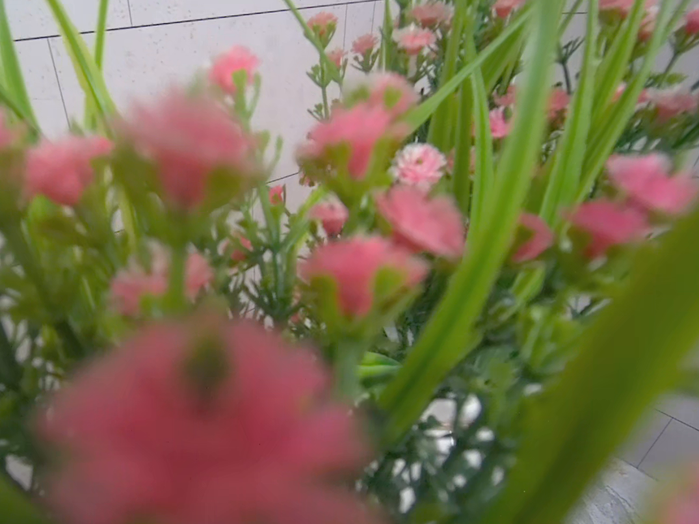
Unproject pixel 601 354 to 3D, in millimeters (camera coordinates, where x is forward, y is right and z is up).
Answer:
(56, 27, -10)

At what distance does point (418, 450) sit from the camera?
0.232ft

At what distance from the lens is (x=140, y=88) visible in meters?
0.30

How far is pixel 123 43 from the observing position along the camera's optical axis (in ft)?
0.94

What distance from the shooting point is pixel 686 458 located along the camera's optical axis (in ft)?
1.94

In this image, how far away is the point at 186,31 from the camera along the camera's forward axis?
317mm

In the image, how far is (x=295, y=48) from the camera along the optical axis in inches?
15.42

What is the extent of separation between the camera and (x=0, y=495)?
0.131 ft

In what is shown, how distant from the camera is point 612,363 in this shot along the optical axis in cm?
5.6

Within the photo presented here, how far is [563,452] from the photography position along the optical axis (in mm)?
56
